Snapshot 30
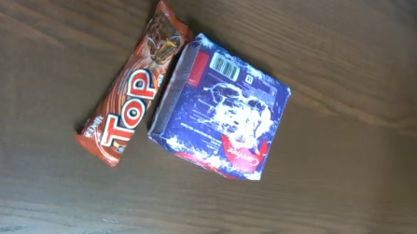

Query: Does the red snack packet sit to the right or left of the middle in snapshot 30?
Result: left
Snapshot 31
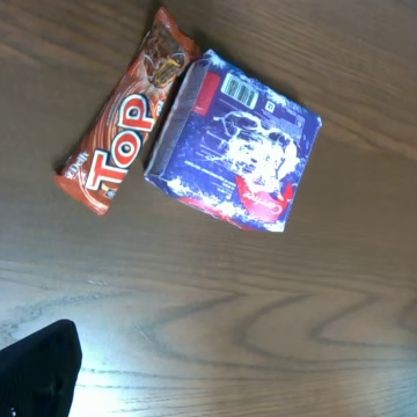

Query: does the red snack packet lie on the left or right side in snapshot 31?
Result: left
